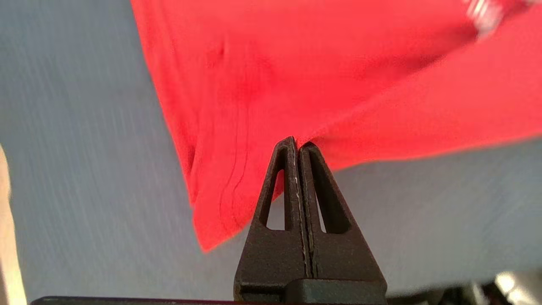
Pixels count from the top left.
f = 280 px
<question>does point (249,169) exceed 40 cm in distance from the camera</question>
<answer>No</answer>
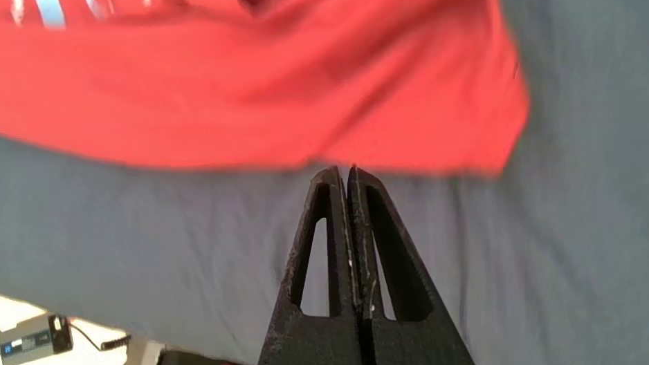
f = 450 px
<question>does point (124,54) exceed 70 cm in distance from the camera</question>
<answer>No</answer>
